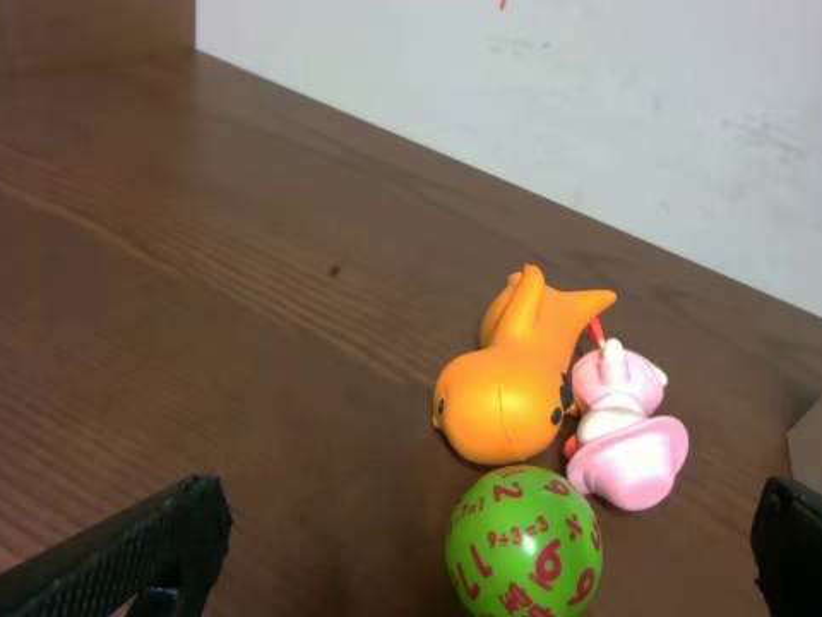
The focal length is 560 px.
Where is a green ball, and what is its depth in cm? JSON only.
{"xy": [524, 556], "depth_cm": 21.0}
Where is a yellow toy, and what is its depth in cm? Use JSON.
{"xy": [499, 410], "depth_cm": 27.3}
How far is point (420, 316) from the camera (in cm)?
39.6
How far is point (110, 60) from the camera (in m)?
0.571
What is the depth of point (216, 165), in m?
0.474
